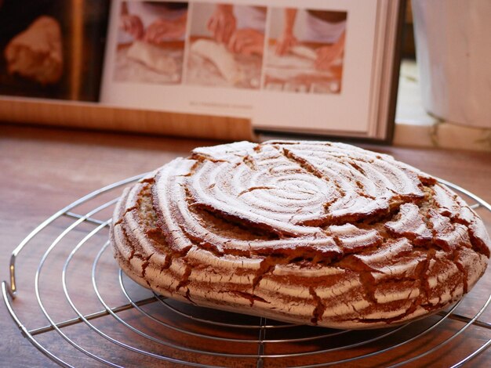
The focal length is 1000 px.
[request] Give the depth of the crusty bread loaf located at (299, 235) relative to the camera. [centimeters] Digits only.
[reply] 64.2
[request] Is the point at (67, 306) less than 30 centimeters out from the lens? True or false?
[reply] False
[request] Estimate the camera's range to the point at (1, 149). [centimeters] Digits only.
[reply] 95.4
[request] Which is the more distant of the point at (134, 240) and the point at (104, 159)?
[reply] point at (104, 159)
